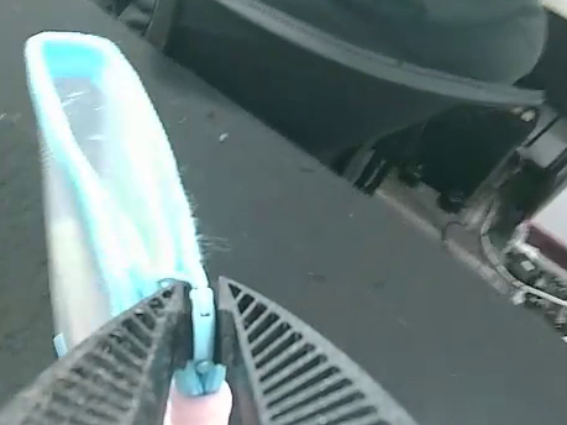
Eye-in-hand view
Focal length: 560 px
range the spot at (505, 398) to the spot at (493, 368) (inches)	0.9
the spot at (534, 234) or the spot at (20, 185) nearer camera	spot at (20, 185)
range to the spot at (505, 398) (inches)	17.2
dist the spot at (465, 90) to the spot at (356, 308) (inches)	12.0
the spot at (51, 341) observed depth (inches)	13.1
